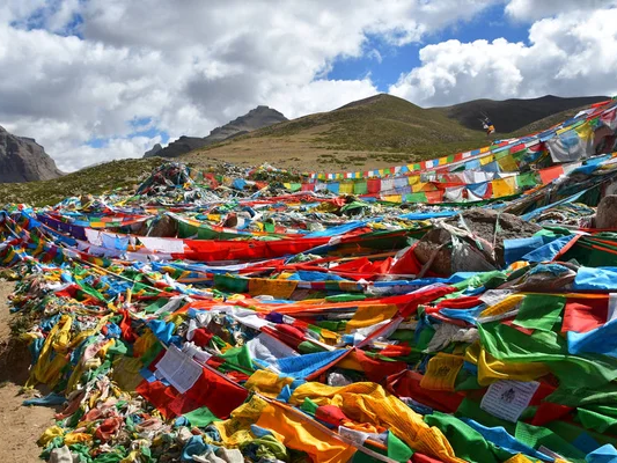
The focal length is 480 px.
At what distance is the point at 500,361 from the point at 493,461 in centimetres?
79

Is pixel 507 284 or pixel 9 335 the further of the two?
pixel 9 335

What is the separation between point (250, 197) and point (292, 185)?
116 inches

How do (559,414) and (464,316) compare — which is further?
(464,316)

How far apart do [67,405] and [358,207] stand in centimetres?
1001

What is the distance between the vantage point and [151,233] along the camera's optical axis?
12184mm

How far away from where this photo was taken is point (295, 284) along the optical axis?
23.1 ft

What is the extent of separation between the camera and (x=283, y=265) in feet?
26.4

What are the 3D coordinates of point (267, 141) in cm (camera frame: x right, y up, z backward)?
(-618, 1367, -7245)

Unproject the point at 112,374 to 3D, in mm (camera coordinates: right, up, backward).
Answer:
(-2415, -1764, -5854)

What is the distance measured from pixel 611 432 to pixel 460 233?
3.66 metres

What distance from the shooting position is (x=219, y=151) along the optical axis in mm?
64522

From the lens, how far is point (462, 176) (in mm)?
19179

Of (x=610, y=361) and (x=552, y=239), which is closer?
(x=610, y=361)

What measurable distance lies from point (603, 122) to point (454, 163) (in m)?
5.84

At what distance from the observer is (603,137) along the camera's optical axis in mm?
18772

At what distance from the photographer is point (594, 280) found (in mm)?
4268

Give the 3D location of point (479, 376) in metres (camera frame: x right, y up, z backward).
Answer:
(1.34, -1.14, -3.75)

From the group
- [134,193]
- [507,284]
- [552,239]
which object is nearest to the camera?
[507,284]

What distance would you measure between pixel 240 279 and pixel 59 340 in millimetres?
2731

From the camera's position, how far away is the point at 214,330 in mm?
5873

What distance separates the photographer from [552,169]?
638 inches

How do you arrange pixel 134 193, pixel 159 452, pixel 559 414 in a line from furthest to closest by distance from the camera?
pixel 134 193 → pixel 159 452 → pixel 559 414
